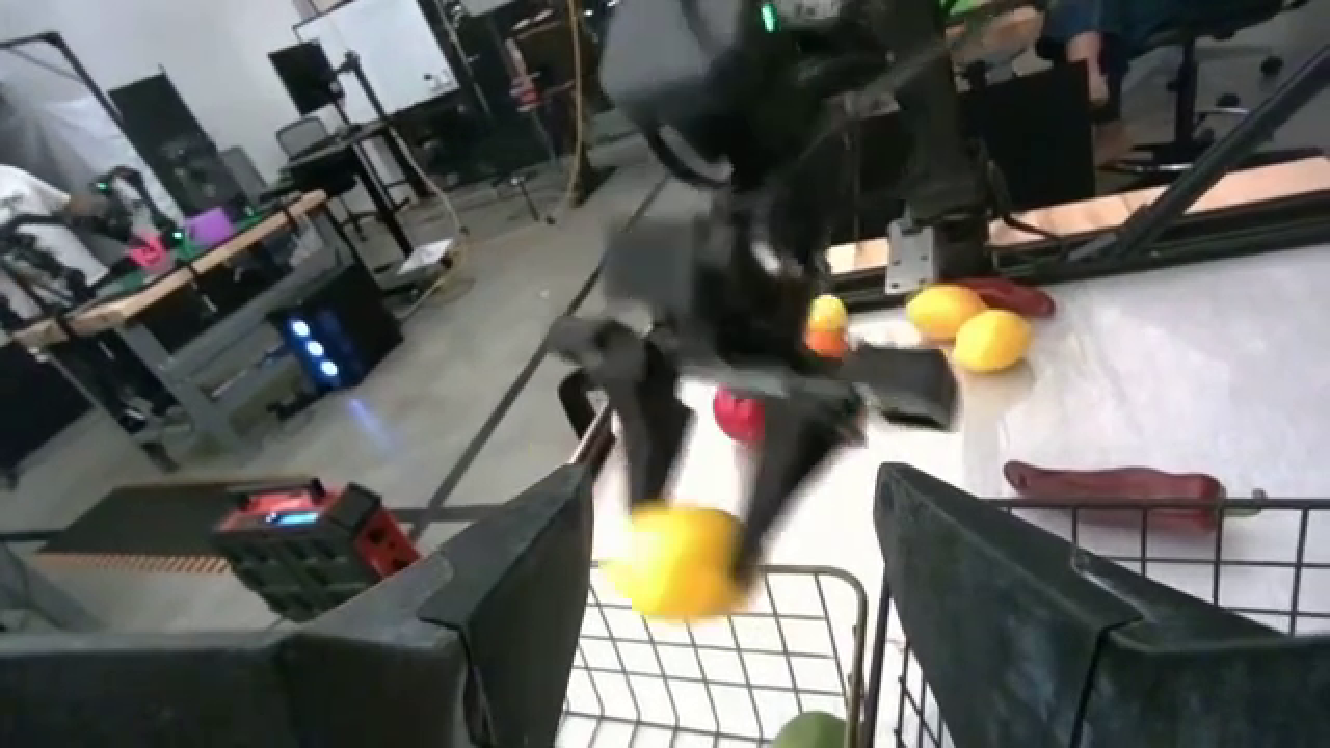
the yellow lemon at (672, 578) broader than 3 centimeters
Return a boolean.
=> True
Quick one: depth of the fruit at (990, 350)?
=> 59.1 centimeters
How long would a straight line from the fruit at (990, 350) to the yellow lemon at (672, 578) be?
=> 44.8 centimeters
